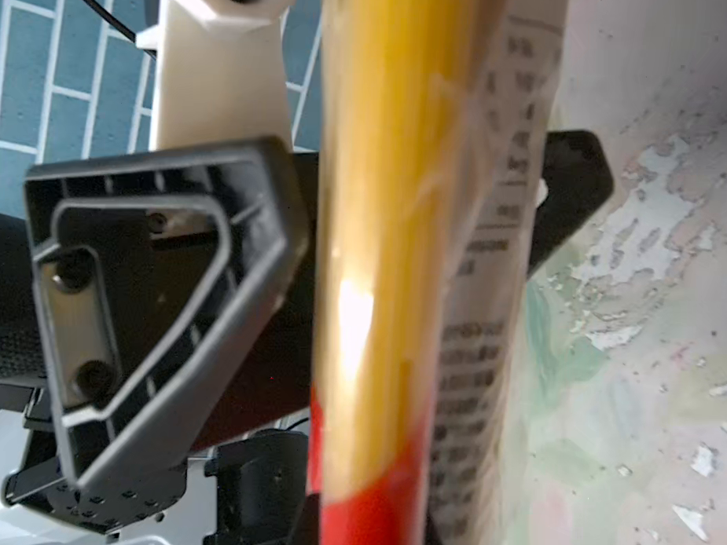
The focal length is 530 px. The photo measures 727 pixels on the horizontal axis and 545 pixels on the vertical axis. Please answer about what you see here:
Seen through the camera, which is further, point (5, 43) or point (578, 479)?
point (5, 43)

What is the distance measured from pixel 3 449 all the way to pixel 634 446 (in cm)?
28.9

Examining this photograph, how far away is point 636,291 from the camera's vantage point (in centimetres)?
27.7

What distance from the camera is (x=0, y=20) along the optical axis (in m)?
0.460

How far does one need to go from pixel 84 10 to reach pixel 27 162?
0.502 feet

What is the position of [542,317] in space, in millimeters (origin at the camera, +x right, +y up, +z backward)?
(110, -24, -335)

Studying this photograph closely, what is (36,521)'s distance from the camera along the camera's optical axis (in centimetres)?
24.3

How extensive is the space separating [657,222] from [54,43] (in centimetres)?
52.1

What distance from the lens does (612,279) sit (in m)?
0.291

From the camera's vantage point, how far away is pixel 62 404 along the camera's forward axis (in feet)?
0.324

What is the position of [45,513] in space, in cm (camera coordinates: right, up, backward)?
(-13.8, -9.6, -24.0)

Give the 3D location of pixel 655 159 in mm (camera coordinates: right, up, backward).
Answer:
(151, 56, -273)

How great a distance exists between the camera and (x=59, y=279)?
0.099 metres

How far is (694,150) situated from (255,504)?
30.5 cm

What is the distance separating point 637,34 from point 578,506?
243 millimetres

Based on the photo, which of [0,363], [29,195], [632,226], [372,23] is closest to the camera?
[372,23]

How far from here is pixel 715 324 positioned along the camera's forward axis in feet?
0.788

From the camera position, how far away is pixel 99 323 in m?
0.102

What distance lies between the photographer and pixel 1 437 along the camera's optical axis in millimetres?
238

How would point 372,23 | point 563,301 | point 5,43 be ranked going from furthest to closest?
point 5,43 → point 563,301 → point 372,23

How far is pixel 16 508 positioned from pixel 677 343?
0.300 m

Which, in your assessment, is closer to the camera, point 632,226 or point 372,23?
point 372,23

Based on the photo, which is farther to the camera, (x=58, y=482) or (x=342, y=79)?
(x=58, y=482)
